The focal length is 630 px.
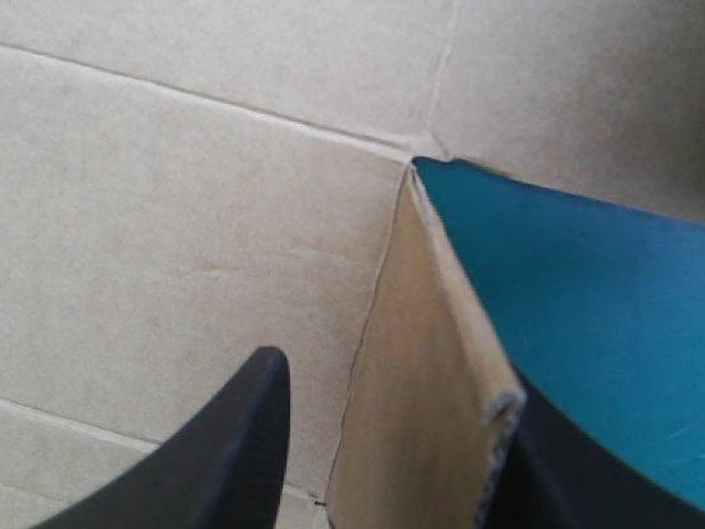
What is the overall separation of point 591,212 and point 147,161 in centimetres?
10.7

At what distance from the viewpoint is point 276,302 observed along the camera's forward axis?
16.3 centimetres

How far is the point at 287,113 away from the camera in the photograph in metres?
0.147

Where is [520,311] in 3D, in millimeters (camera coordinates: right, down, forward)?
(41, 11, 155)

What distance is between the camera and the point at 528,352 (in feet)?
0.517

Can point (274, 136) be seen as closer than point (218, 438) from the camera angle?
No

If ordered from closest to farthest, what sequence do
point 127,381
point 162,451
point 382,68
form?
point 162,451 < point 382,68 < point 127,381

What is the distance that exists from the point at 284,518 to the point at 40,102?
127 millimetres

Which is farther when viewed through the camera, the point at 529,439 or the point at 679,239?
the point at 679,239

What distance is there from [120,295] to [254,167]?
0.169ft

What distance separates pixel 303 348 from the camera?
6.55 inches

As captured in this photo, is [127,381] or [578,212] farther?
[127,381]

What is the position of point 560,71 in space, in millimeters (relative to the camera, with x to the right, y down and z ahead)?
(45, -42, 135)

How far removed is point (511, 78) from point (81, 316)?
4.92 inches

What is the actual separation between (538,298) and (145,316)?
10.1cm

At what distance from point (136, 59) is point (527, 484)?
124 millimetres

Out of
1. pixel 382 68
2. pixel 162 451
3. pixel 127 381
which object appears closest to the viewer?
pixel 162 451

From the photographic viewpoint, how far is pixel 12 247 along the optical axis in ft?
0.554

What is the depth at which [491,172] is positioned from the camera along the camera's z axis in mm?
145

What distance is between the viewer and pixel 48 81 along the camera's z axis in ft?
0.502

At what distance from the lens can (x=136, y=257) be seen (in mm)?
165

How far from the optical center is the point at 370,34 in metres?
0.138

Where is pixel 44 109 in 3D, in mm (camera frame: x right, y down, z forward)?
(-75, -38, 155)
